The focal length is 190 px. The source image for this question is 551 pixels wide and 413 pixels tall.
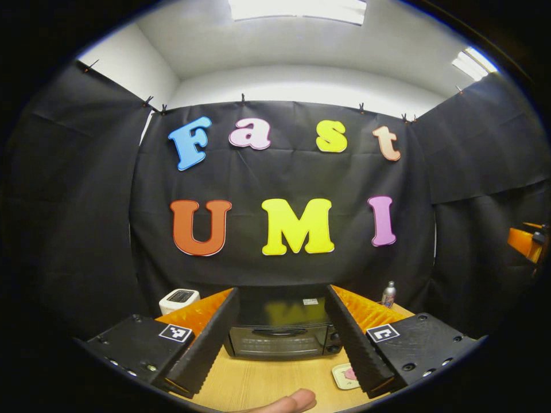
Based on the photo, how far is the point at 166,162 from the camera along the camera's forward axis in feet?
2.872

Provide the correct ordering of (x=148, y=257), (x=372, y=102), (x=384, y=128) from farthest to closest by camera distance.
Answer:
(x=372, y=102)
(x=384, y=128)
(x=148, y=257)

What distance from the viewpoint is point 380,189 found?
930 mm

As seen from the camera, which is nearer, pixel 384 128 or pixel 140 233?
pixel 140 233

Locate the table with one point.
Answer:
(264,381)

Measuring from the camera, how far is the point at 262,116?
3.187 ft

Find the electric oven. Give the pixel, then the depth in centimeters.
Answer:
[280,332], 35.0 centimeters

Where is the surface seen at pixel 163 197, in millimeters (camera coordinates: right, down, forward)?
(-589, -55, 831)

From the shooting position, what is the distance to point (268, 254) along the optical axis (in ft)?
2.724

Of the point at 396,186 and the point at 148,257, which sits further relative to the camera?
the point at 396,186

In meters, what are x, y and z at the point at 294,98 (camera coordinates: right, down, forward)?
(0.126, -0.870, 1.090)

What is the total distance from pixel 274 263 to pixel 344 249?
35.6cm

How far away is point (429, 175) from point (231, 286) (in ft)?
4.727

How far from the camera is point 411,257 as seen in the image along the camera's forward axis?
0.848m

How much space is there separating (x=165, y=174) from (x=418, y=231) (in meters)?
1.535

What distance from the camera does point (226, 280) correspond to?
2.555ft

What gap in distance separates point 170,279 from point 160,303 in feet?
1.018

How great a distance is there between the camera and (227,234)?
832 millimetres

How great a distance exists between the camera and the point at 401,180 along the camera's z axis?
0.931m
